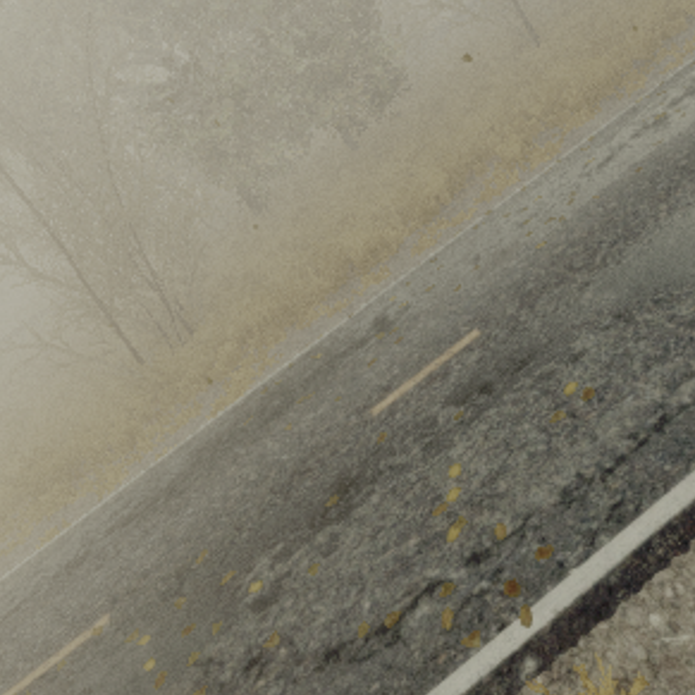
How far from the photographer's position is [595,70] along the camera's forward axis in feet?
46.5

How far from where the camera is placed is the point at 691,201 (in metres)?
8.19

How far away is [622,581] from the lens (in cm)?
530

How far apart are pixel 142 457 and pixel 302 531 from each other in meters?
6.14

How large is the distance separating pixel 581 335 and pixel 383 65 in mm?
15344

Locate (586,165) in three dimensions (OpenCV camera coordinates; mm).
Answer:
(3537, -2726, 11067)

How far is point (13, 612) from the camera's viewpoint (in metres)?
10.6

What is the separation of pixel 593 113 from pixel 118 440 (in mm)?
10334

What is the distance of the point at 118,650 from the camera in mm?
8107

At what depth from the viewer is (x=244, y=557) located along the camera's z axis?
8.03 metres

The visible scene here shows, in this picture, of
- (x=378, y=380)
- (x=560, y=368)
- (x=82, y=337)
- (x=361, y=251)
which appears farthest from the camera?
(x=82, y=337)

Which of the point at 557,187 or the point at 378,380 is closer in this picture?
the point at 378,380

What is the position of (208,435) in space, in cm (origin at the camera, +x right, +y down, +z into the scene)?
(-203, 118, 1161)

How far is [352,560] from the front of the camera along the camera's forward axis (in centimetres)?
697

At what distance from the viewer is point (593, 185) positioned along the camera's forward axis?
10.2 metres

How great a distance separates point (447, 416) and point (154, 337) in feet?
43.0

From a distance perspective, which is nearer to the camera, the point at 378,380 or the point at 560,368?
the point at 560,368

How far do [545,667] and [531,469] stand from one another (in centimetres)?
161

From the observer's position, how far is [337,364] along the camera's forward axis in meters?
10.7

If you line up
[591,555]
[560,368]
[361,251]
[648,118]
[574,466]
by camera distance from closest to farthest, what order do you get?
[591,555], [574,466], [560,368], [648,118], [361,251]

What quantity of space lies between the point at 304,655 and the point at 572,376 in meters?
3.19

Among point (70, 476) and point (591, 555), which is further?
point (70, 476)

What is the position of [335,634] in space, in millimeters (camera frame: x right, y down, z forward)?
(-99, 2097, 6415)
